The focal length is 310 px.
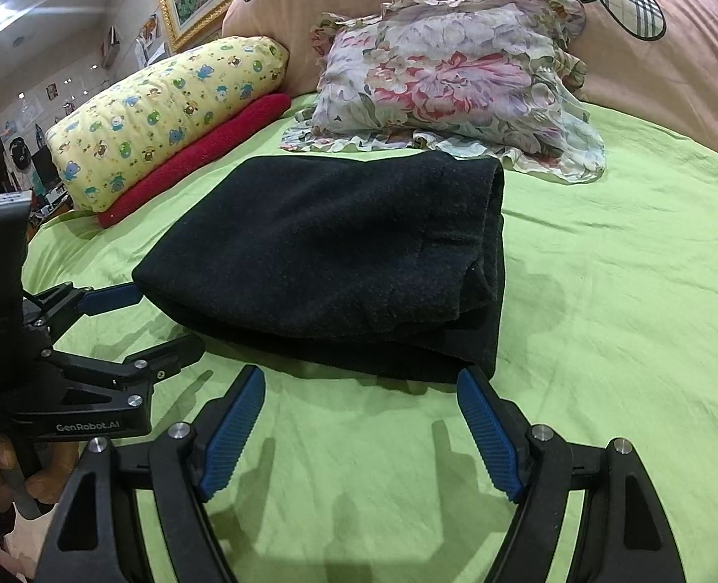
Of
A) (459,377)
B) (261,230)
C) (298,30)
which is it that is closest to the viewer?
(459,377)

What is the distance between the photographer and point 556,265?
0.19m

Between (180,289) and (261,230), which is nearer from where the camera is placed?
(180,289)

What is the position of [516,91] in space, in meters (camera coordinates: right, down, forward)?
(0.175, -0.222, 0.259)

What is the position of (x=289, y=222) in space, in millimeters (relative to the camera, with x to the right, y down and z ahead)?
(-42, -42, 184)

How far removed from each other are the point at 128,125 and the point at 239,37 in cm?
33.8

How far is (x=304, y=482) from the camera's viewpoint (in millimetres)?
134

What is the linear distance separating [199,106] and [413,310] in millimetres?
575

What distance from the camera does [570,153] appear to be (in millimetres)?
264

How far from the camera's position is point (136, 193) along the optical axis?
1.426ft

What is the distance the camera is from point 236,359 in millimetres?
194

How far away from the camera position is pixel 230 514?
0.12 metres

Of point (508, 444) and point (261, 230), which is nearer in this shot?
point (508, 444)

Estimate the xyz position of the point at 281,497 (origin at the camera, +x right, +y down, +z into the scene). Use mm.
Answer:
(-40, 105, 129)

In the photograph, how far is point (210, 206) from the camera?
8.38 inches

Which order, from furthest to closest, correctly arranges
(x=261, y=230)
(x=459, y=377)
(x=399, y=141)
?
(x=399, y=141) > (x=261, y=230) > (x=459, y=377)

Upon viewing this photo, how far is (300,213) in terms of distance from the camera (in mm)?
185

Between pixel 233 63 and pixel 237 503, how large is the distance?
0.68 metres

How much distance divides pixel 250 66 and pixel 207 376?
0.60m

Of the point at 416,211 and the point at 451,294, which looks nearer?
the point at 451,294

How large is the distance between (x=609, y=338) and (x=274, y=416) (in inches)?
7.93

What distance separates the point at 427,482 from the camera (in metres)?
0.12

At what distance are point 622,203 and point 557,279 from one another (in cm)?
13.8
